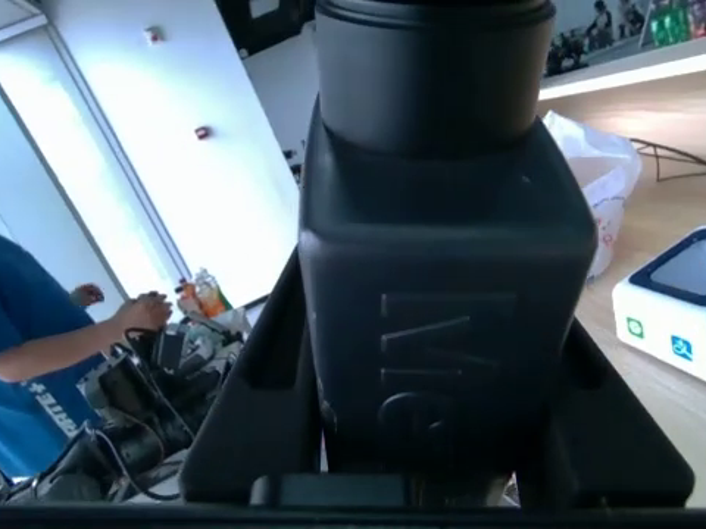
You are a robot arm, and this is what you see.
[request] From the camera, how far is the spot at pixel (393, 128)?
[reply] About 6 cm
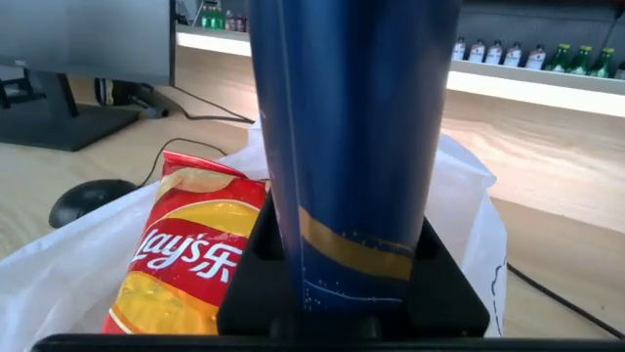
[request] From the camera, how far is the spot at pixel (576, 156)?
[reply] About 39 cm
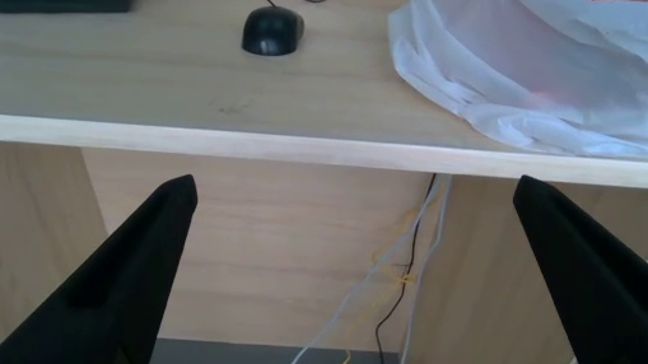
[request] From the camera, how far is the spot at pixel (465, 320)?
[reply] About 67 cm
